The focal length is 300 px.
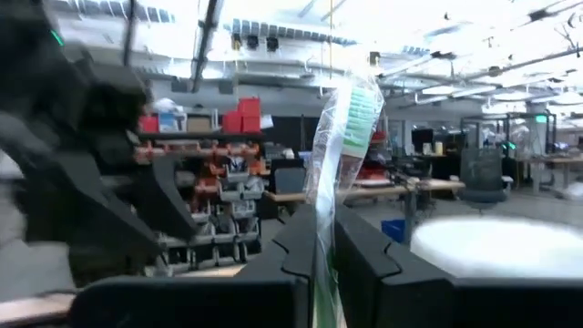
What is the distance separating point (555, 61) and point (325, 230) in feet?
20.889

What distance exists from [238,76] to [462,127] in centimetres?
390.6

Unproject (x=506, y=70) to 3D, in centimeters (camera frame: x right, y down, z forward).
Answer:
(350.5, -156.3, 479.5)

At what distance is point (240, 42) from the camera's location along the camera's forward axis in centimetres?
434.9

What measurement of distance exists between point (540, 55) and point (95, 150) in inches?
241.68

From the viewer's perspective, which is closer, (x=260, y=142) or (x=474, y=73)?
(x=260, y=142)

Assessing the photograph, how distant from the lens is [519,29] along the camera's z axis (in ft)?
13.495

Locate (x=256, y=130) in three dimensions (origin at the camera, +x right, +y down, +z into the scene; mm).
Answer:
(-259, -246, 2073)

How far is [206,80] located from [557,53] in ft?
17.631

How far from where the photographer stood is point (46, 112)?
0.727 ft

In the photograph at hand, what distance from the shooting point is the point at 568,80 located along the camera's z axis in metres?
4.744

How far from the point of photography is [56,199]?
0.173 meters

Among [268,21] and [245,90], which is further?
[245,90]

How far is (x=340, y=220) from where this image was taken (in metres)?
0.089

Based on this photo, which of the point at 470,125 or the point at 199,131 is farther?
the point at 470,125

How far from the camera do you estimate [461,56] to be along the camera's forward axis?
4.708m

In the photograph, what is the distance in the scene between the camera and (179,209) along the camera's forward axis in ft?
0.674

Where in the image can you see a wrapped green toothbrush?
(344, 128)
